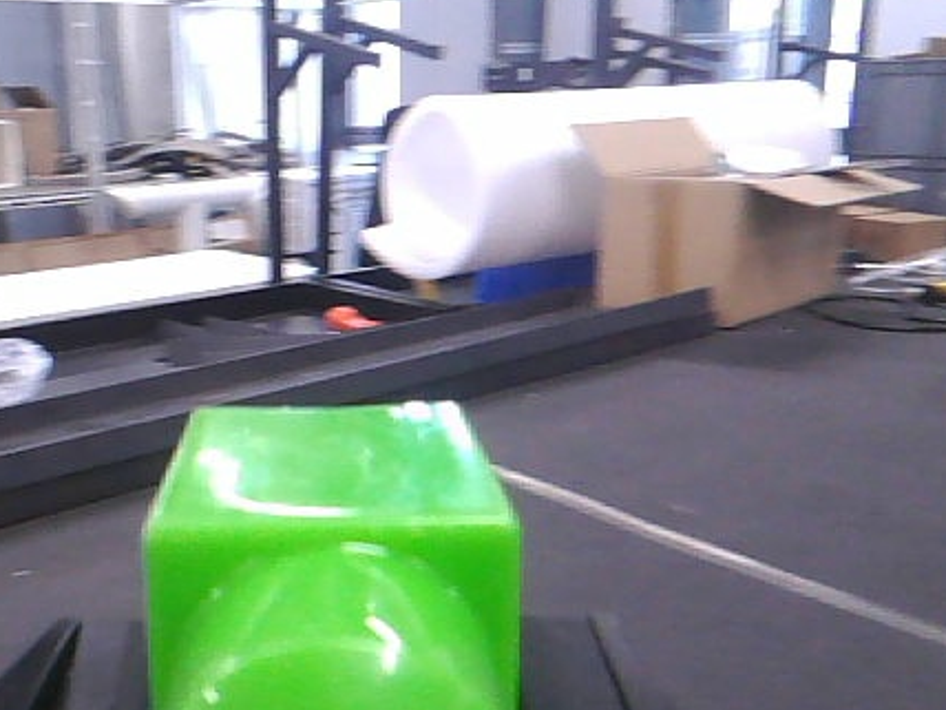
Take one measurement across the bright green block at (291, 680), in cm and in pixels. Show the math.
Actual size ≈ 3.5 cm
Edge pixels: (151, 680), (518, 680)
Size in pixels = 518 - 151 = 367 px
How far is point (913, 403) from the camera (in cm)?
135.5
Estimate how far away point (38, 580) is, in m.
0.96
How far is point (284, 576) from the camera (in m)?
0.10
